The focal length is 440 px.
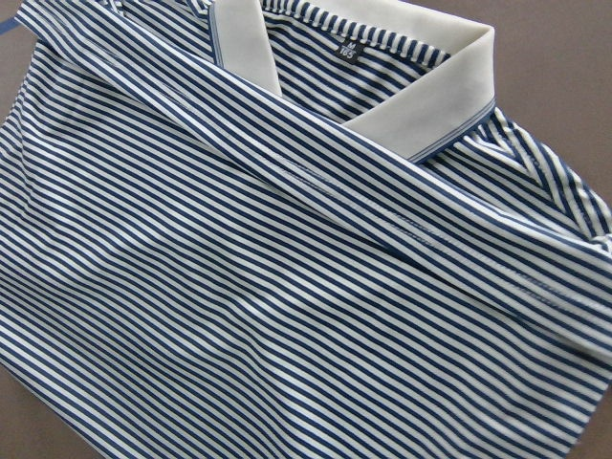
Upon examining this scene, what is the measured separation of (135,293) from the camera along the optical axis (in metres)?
0.31

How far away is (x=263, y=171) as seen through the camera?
0.916ft

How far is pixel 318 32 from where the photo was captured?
28.1 centimetres

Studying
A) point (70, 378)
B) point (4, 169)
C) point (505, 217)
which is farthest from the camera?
point (4, 169)

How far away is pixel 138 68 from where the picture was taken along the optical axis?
12.14 inches

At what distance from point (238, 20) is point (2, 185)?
0.23 meters

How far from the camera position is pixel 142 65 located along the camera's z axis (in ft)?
1.01

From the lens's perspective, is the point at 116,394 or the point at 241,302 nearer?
the point at 241,302

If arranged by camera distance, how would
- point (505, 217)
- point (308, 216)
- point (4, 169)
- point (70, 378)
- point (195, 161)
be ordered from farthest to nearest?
point (4, 169) > point (70, 378) > point (195, 161) > point (308, 216) > point (505, 217)

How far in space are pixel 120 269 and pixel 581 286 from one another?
0.29 metres

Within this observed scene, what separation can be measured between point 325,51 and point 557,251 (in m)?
0.18

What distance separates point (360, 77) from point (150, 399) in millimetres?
257

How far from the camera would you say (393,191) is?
0.848 ft

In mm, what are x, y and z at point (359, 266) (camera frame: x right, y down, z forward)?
(31, 23, 267)

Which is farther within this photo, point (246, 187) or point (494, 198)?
point (246, 187)

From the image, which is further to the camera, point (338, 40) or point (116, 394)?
point (116, 394)

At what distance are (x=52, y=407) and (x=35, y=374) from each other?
0.03m

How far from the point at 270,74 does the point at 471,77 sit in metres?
0.12

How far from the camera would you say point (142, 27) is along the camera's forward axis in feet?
1.04

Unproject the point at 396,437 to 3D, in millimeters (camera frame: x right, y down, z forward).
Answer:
(52, 122, 256)

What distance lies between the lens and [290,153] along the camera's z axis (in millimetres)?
276

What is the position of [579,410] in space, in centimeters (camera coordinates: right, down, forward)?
(14.3, 9.6, 23.1)

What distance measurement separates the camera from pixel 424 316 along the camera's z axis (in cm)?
25.5
